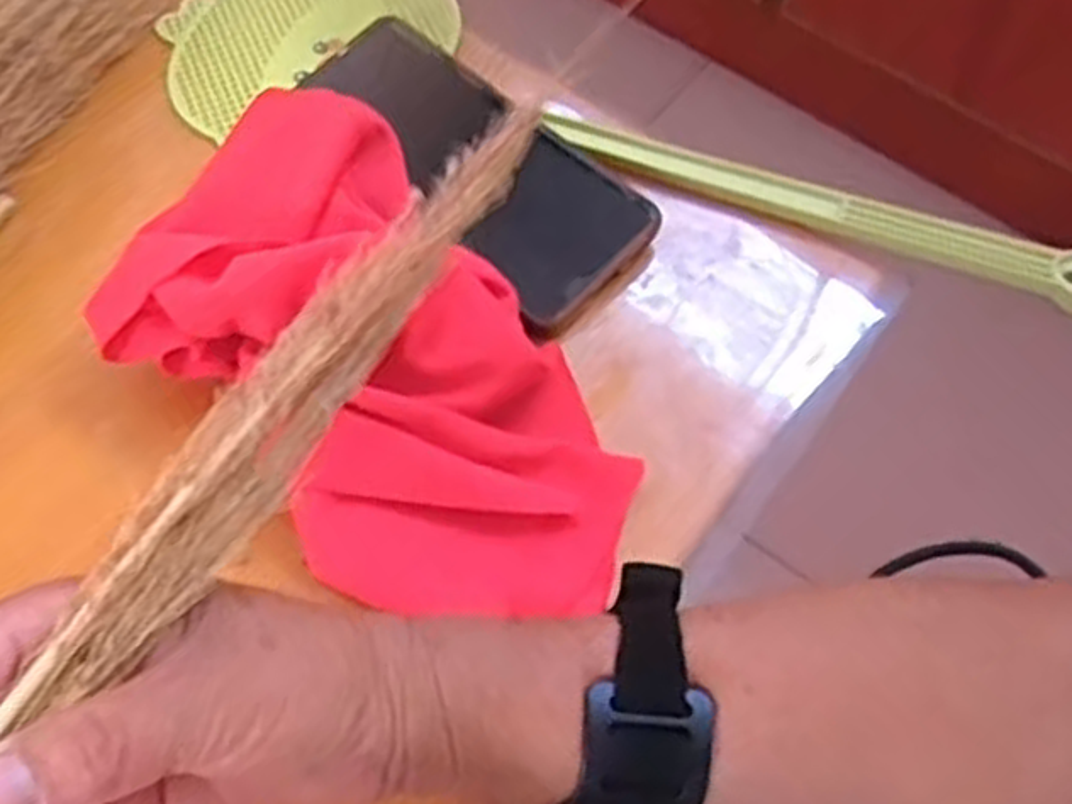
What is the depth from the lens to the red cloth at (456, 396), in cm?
42.9
